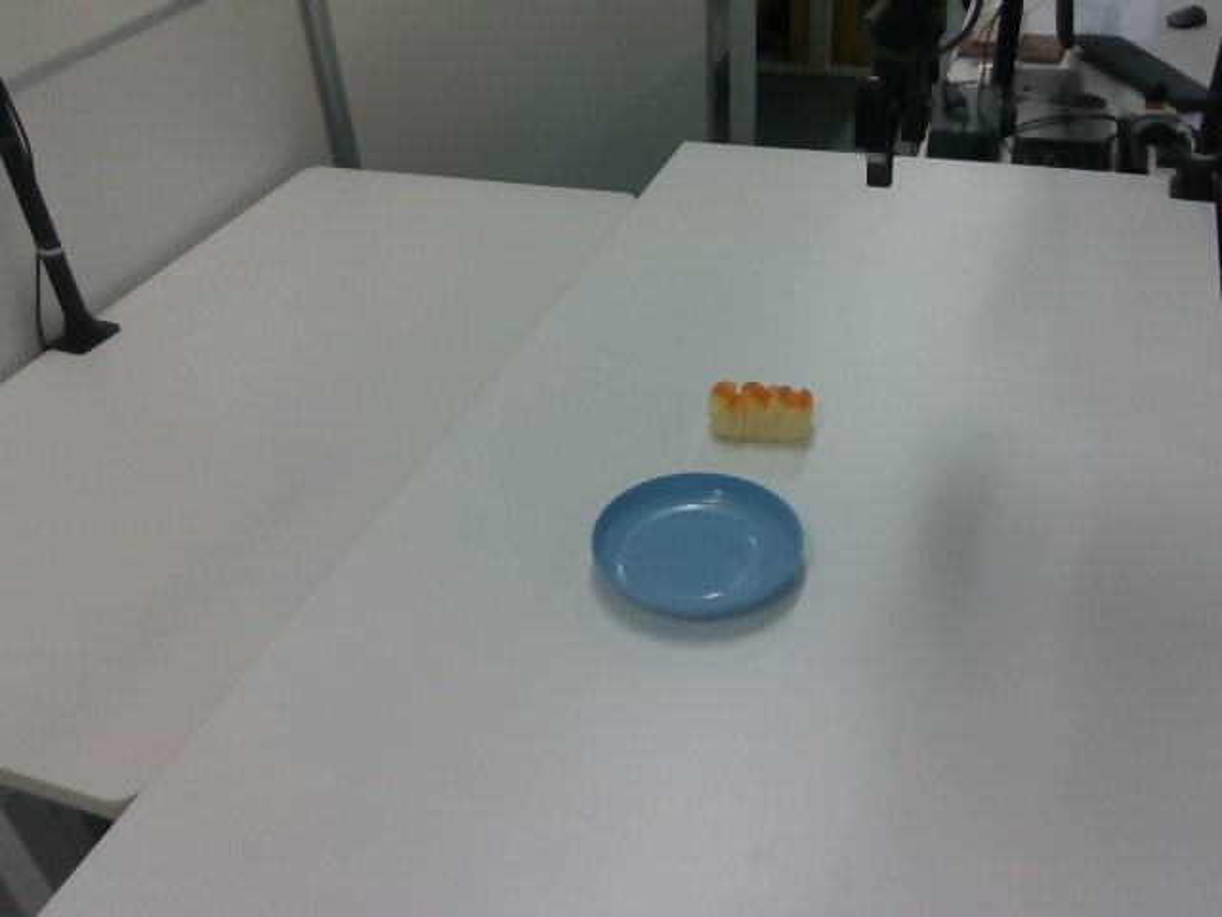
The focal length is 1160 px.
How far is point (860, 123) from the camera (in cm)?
96.9
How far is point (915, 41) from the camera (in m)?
0.947
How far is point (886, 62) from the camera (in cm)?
96.1
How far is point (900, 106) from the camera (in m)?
0.981
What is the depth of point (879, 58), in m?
0.963
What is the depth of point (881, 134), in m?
0.965
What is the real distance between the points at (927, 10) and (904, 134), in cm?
15.9
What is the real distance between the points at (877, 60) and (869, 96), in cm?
3.7
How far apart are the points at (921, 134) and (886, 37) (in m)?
0.145
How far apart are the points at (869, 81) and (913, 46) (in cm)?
4.6
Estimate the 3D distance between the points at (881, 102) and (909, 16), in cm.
6.9
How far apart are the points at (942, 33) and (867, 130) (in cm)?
9.5
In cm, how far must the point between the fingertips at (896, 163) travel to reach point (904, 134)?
4.5
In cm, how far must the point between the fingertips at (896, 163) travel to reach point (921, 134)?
4.6
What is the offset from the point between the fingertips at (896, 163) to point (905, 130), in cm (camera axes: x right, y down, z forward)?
1.5, -3.6, 2.4
